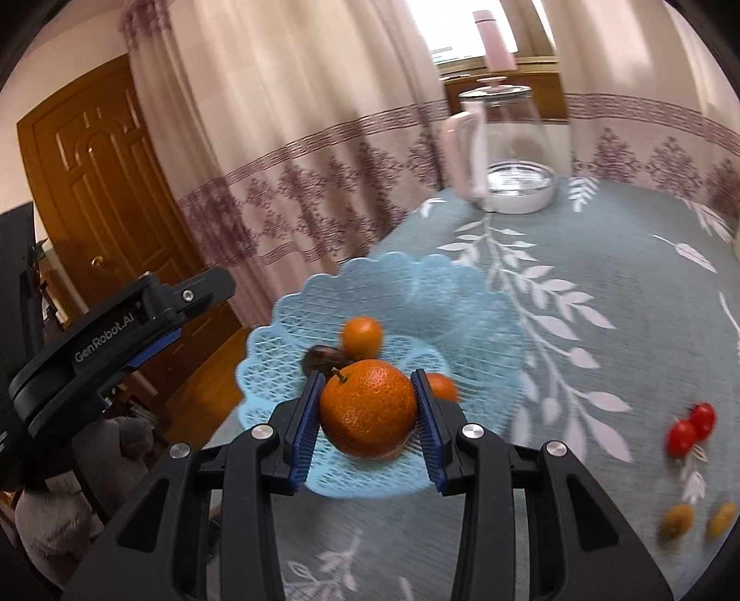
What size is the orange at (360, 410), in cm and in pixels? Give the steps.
Physical size ≈ 3.5 cm
Edges: (320, 419), (415, 400)
Size in pixels = √((415 - 320)² + (419 - 400)²) = 97 px
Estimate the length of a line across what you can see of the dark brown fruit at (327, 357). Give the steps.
Physical size ≈ 3.5 cm
Edges: (304, 374), (340, 349)
Size in pixels = √((340 - 304)² + (374 - 349)²) = 44 px
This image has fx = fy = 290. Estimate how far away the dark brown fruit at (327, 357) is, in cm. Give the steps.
Depth = focal length × physical size / size in pixels = 290 × 3.5 / 44 = 23.1 cm
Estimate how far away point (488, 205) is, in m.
0.389
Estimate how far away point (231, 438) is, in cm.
23.0
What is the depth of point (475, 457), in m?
0.067
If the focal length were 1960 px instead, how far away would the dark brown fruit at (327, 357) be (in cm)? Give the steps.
Depth = focal length × physical size / size in pixels = 1960 × 3.5 / 44 = 155.9 cm
